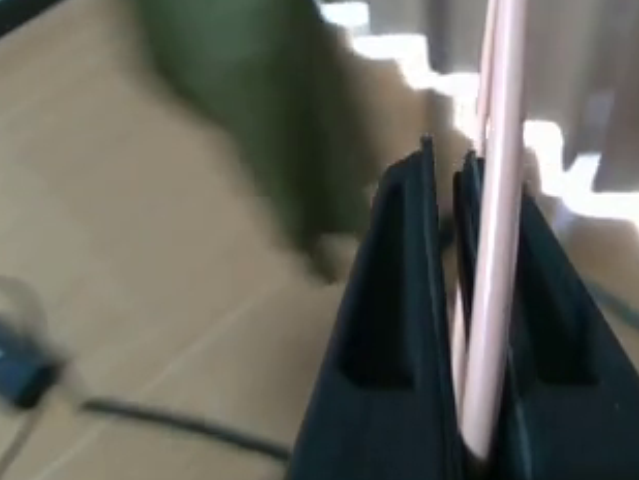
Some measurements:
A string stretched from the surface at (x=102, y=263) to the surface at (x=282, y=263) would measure 0.4 metres.
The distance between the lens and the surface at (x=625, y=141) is 1.1 metres.
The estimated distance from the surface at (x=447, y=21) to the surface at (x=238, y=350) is 0.7 metres.
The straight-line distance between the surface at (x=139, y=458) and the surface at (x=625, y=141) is 1.0 metres.
